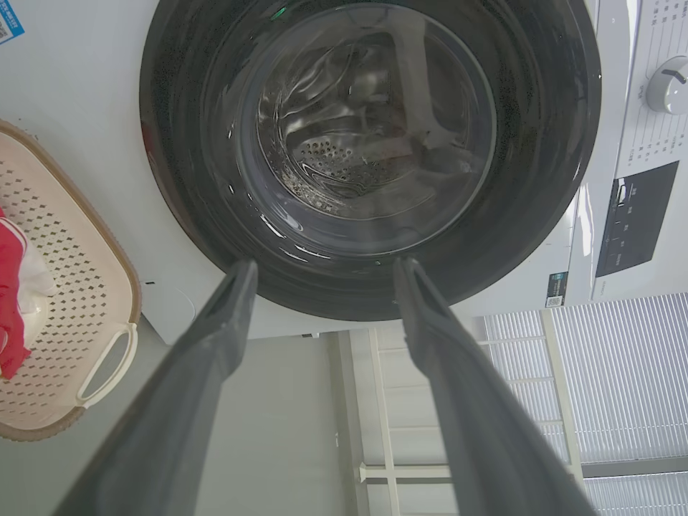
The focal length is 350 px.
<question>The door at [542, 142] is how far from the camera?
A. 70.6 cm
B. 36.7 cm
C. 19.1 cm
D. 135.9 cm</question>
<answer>B</answer>
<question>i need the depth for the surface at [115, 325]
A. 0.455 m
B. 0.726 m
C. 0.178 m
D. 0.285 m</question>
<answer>A</answer>
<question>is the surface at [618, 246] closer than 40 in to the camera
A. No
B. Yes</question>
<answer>B</answer>
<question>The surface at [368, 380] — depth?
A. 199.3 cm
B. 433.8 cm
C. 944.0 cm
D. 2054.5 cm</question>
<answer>A</answer>
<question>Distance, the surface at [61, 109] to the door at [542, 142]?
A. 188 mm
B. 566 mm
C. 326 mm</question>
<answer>B</answer>
